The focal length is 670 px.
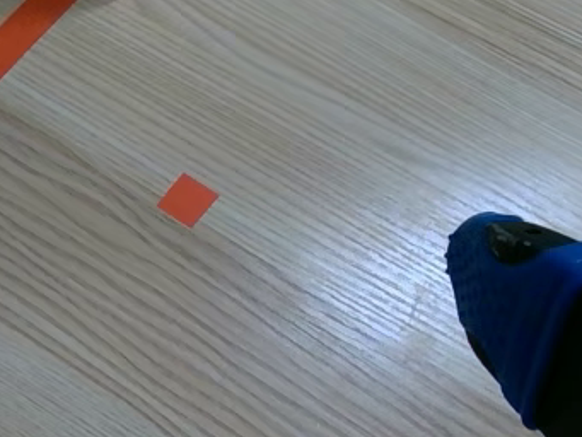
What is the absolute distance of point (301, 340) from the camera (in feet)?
0.905

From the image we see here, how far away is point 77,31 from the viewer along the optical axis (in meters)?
0.315

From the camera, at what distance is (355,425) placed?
0.874ft

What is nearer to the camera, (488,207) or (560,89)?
(488,207)

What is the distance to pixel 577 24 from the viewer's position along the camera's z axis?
365 millimetres

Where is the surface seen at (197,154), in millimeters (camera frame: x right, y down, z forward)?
(-43, -29, 300)

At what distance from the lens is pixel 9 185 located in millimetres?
280

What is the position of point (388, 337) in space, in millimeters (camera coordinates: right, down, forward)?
(40, 50, 283)

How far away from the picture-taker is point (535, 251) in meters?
0.095

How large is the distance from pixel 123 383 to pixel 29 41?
16.8 centimetres

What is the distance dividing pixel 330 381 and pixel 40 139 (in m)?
0.164

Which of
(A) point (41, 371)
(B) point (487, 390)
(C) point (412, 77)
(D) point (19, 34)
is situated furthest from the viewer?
(C) point (412, 77)

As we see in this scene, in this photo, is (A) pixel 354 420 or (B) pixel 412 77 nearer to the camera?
(A) pixel 354 420

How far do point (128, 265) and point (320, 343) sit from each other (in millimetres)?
86

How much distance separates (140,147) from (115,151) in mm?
11

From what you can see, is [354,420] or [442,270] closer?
[354,420]

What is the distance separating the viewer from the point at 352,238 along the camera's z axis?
0.297 metres

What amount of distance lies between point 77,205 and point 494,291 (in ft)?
0.714

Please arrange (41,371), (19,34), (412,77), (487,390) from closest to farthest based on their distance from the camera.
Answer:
(41,371)
(487,390)
(19,34)
(412,77)

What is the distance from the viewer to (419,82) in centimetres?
33.5

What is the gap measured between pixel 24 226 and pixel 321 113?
0.473ft

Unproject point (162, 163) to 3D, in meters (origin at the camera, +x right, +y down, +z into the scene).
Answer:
(-0.057, -0.025, 0.296)

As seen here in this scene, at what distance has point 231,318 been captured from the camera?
0.274 m
